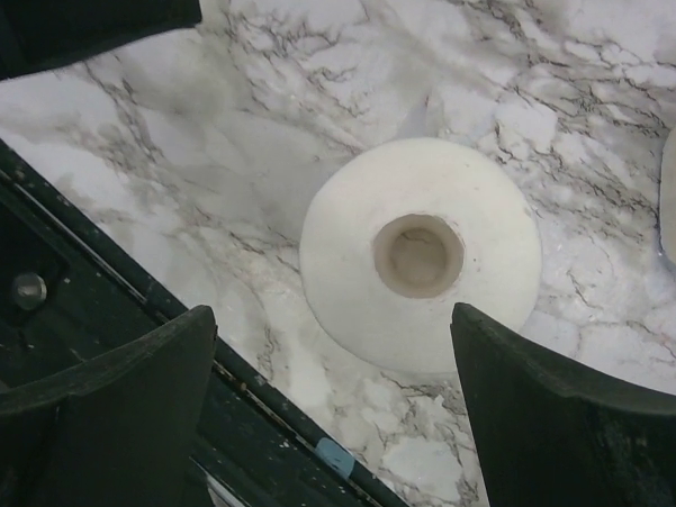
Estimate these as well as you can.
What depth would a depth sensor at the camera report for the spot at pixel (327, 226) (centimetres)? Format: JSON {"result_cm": 20.4}
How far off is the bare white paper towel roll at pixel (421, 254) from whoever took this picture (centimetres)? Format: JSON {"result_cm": 20.1}
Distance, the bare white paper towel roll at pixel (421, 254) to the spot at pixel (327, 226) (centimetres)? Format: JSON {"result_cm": 4.5}
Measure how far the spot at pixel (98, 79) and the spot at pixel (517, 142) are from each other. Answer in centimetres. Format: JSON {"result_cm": 32.5}
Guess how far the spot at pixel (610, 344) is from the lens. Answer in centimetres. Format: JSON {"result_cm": 28.7}
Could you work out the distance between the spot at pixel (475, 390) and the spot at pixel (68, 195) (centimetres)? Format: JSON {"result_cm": 36.1}
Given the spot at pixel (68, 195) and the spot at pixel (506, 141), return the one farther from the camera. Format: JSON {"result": "spot at pixel (68, 195)"}
